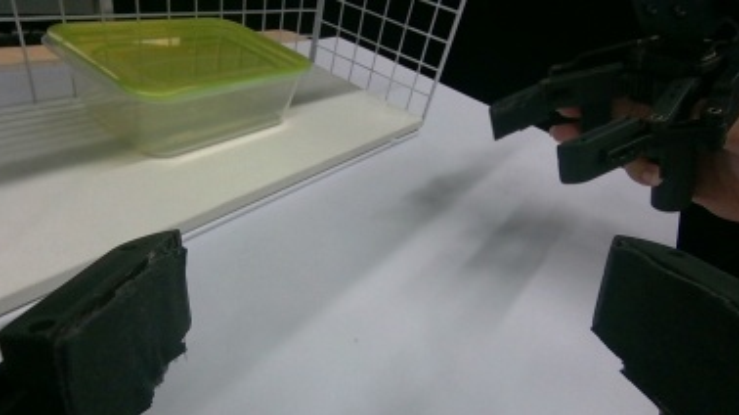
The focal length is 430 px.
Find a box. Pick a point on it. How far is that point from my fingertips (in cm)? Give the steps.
Where the fingertips would meet: pixel (388, 263), depth ≈ 11.4 cm
Box: pixel (186, 81), depth ≈ 24.8 cm
Forward = object depth - fingertip depth = 24.8 - 11.4 = 13.4 cm
Right of the fingertips ≈ -10.7 cm
Down from the fingertips ≈ -9.8 cm
Straight-line distance = sqrt(forward^2 + right^2 + down^2) = sqrt(13.4^2 + (-10.7)^2 + (-9.8)^2) = 19.8 cm
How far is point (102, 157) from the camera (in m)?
0.258
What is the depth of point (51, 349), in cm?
5.1
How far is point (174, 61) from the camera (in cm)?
32.7
